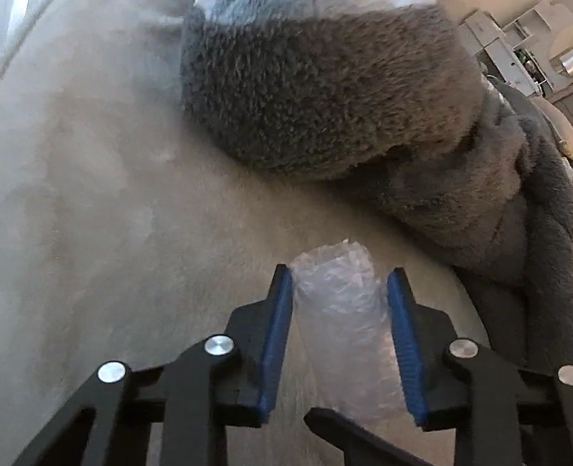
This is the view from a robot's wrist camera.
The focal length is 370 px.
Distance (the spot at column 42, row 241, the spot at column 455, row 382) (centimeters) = 14.0
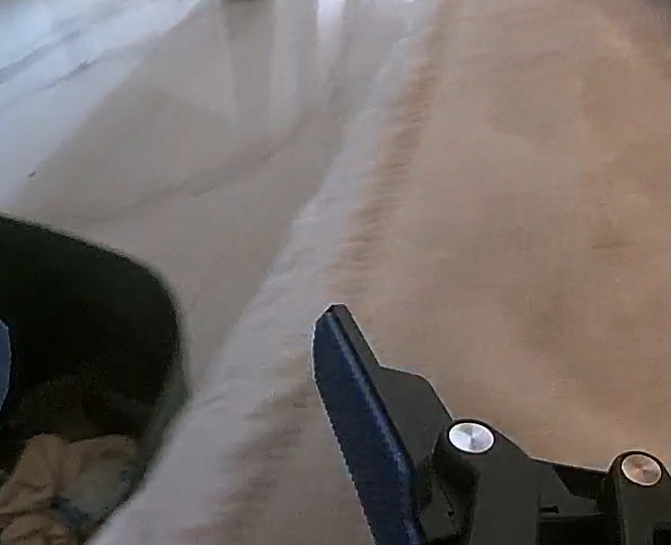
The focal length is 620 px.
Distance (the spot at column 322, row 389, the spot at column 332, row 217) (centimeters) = 8.1
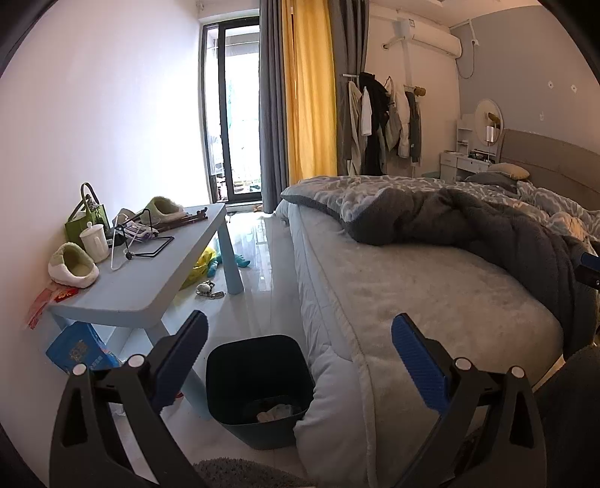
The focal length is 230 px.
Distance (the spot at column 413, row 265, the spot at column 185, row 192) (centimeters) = 180.4
